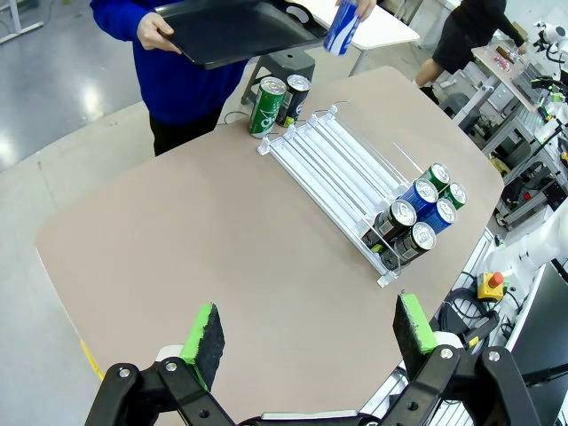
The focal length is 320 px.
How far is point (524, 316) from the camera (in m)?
0.793
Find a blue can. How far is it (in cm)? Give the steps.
Position in the image: (421, 194)
Opposite edges: (411, 186), (431, 206)
Apparent span = √((431 - 411)² + (206 - 186)²) = 28 px
Actual span ≈ 5.1 cm
Depth = focal length · actual span / apparent span = 320 · 5.1 / 28 = 58.3 cm
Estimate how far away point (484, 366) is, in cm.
8.0
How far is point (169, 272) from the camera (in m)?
0.496
